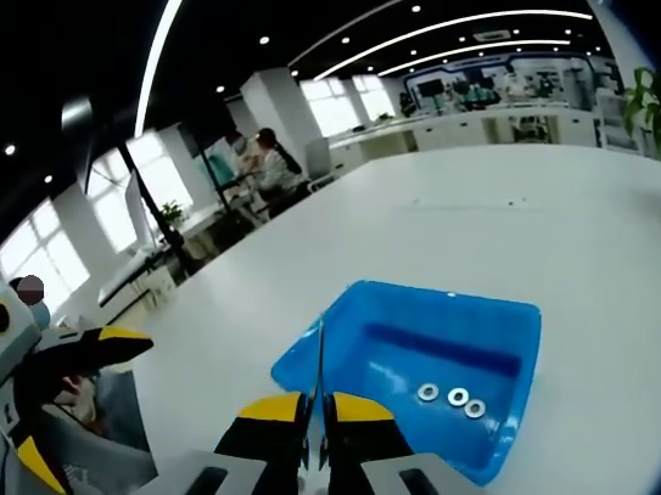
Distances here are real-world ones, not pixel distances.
What's the distance between point (276,404) and point (343,167)? No need to be exact.
3390 mm
How much greater is the camera distance to point (343,167) than to point (211,316)? No need to be exact.
2880 mm
Is it point (332,271) or point (276,404) that's closer to the camera?
point (276,404)
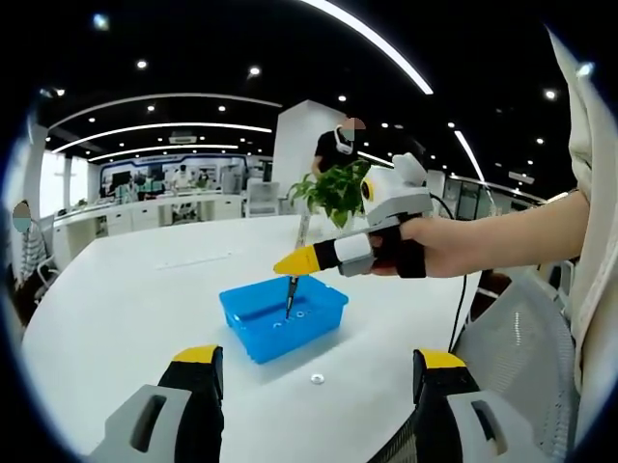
What's the distance between point (297,173) and point (372,283)? No need to be exact.
2984 mm
How much greater is the camera distance to point (272,192) than to point (290,376)? No need to be exact.
2830 mm
Is it point (372,283) or point (297,173) that's closer to the camera?
point (372,283)
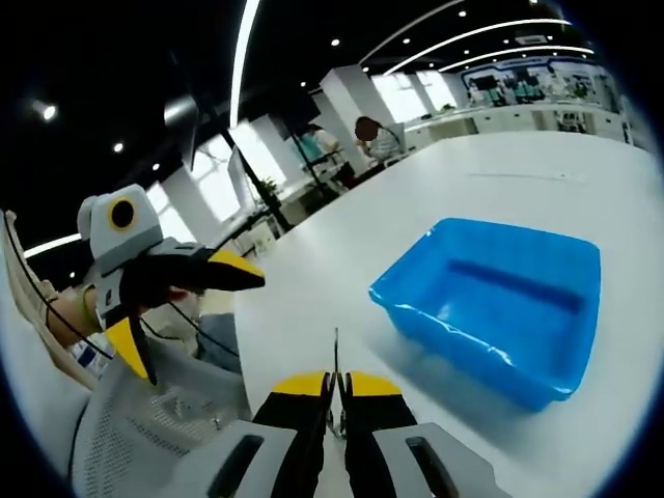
What's the distance between point (468,322) and point (406,418)? No need to be exact.
132 mm
Is it point (482,420) or point (266,133) that's closer to the camera?
point (482,420)
